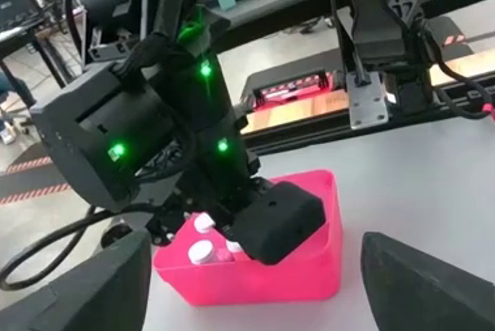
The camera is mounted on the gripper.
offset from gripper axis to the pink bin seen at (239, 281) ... 9 mm right; 181 mm down
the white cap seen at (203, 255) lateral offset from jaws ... 27 mm left
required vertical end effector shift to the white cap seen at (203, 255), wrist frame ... 166 mm down
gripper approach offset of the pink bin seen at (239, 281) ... 253 mm
